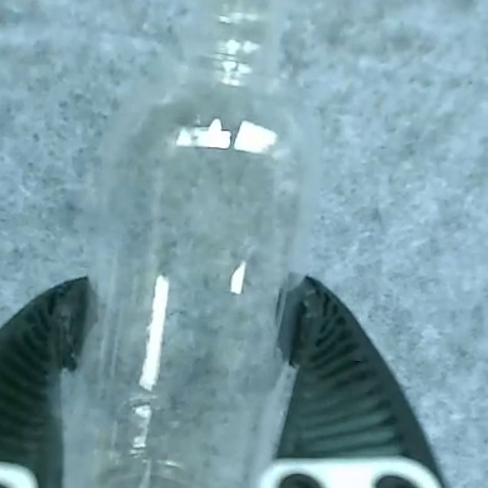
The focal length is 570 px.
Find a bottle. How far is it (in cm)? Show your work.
Pixel: (204, 186)
Endpoints: (100, 208), (301, 235)
Span in pixels = √((301 − 100)² + (235 − 208)²) = 203 px
Physical span ≈ 4.3 cm
Depth = focal length × physical span ÷ span in pixels = 570 × 4.3 ÷ 203 = 12.1 cm
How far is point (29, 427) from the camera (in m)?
0.084
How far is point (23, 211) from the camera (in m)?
0.121
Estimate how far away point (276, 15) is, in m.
0.115
